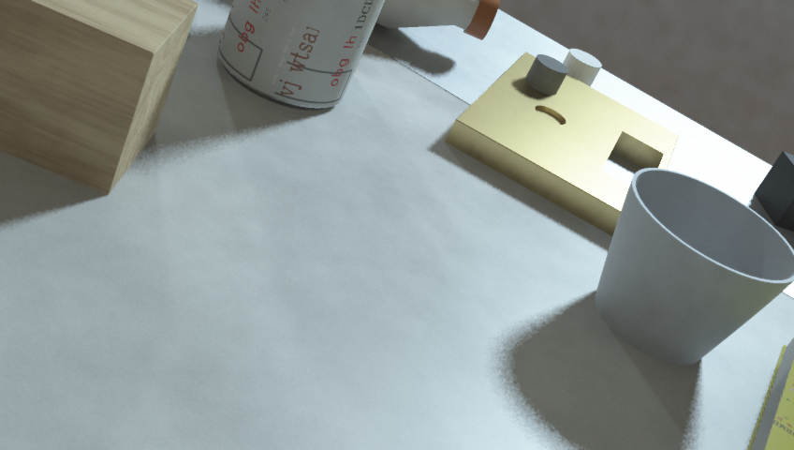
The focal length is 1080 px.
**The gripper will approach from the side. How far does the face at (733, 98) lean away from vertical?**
approximately 0 deg

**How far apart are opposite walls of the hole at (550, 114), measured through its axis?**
approximately 0.02 meters

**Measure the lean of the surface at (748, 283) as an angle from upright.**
approximately 9 deg

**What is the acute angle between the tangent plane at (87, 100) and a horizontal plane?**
approximately 90 deg

